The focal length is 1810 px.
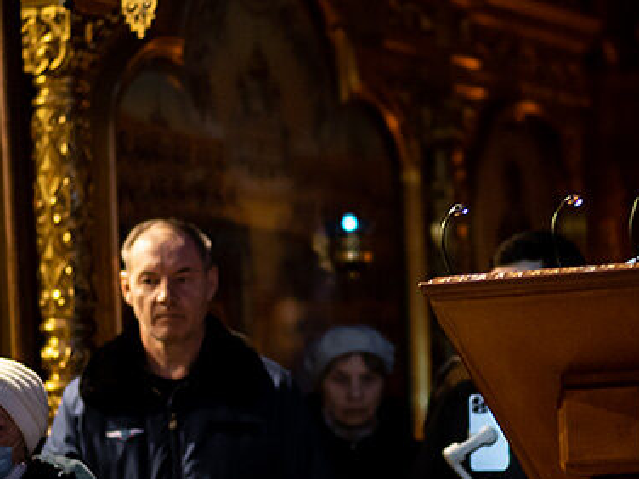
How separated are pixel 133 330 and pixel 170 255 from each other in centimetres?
27

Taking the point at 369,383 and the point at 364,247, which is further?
the point at 364,247

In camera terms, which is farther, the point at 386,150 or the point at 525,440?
the point at 386,150

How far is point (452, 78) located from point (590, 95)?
151 cm

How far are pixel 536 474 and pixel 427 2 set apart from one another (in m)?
6.01

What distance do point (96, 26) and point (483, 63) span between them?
305 centimetres

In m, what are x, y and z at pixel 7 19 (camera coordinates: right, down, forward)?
(-1.17, -0.83, 6.86)

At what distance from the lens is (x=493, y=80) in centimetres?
967

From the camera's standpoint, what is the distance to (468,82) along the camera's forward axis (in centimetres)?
950

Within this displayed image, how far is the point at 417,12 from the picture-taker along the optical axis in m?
9.15

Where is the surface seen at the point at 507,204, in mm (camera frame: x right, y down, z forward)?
(1029, -191, 9931)

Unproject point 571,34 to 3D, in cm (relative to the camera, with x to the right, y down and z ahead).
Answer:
(144, -117, 1039)

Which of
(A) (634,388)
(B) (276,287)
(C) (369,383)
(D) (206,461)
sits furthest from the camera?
(B) (276,287)

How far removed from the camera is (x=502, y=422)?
3364mm

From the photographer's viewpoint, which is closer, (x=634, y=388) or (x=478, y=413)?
(x=634, y=388)

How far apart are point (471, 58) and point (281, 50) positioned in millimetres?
1414

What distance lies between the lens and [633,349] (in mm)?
3138

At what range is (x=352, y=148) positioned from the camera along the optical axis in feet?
29.2

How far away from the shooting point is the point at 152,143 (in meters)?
7.53

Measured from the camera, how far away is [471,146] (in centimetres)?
951

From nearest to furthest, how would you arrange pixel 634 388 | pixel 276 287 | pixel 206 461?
1. pixel 634 388
2. pixel 206 461
3. pixel 276 287

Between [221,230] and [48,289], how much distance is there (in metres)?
1.38

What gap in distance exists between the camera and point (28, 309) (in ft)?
22.3
